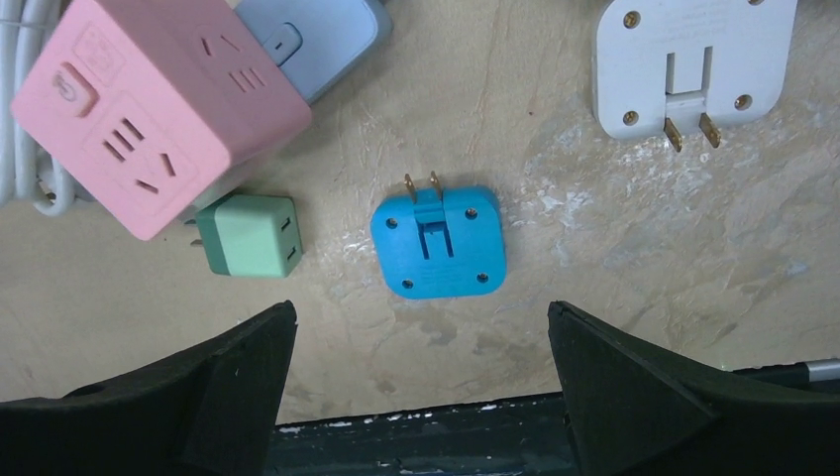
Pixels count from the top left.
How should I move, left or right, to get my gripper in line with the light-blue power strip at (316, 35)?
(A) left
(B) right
A
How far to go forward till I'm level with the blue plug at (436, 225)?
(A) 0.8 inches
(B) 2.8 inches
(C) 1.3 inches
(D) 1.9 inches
B
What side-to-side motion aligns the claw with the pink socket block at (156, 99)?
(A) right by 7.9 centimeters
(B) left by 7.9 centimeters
B
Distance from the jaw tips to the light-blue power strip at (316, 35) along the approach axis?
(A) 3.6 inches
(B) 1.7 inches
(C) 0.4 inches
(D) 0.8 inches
A
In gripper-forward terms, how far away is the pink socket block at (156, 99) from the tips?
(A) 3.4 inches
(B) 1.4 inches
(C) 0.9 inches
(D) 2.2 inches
B
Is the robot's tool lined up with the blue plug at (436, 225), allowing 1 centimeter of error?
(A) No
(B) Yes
A
